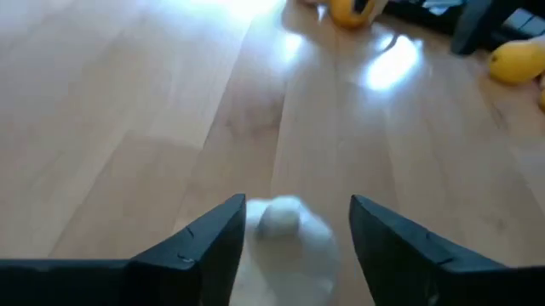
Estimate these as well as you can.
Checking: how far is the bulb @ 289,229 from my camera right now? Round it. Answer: 15 centimeters.
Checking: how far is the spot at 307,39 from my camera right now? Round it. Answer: 29 centimeters.
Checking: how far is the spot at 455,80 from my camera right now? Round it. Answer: 33 centimeters.
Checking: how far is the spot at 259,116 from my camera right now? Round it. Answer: 21 centimeters.
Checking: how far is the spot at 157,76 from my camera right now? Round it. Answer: 21 centimeters.
